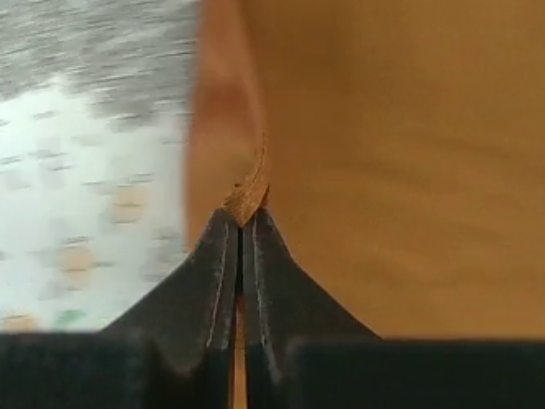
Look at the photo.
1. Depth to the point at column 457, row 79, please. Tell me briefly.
Depth: 23.5 cm.
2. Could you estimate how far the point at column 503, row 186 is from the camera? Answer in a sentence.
I'd say 24.6 cm.
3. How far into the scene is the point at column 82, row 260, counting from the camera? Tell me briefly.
Roughly 26.7 cm from the viewpoint.
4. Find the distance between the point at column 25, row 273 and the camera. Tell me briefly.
27.0 cm, roughly.
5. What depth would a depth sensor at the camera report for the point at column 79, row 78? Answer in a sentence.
It's 24.4 cm away.
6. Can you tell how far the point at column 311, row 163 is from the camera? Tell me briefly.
Somewhere near 24.4 cm.
